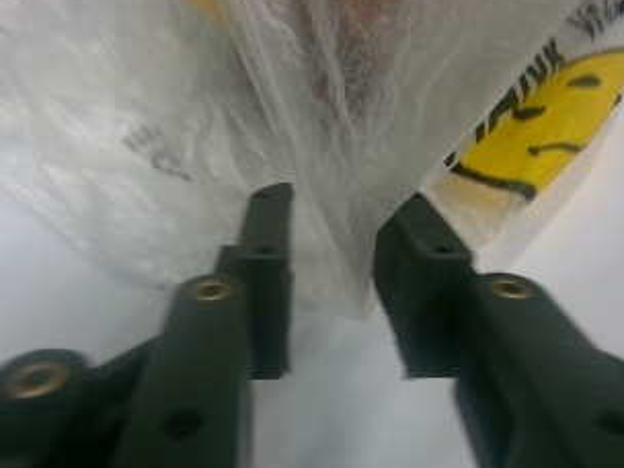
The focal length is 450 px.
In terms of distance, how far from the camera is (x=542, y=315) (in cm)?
6.8

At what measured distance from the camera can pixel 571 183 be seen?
7.22 inches

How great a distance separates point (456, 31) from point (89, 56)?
4.89 inches

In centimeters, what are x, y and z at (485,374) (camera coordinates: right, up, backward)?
(2.6, -2.1, -6.7)

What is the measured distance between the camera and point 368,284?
112mm

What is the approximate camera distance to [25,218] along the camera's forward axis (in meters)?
0.128

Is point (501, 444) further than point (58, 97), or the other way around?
point (58, 97)

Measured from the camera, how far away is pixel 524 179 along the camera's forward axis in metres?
0.148

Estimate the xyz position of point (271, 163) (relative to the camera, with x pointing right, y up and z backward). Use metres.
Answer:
(-0.014, 0.024, -0.151)

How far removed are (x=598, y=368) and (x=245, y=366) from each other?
0.046 m

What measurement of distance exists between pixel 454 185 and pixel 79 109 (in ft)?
0.423

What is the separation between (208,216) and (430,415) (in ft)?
0.279

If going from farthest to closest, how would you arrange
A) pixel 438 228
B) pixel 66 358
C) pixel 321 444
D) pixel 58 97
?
pixel 58 97 → pixel 321 444 → pixel 438 228 → pixel 66 358

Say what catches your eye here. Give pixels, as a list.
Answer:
- clear plastic bag [352,142]

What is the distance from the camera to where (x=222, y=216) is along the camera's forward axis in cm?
13.5

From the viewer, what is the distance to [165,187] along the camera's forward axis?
138 mm

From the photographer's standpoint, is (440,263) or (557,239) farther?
(557,239)

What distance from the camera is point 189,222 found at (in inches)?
5.17
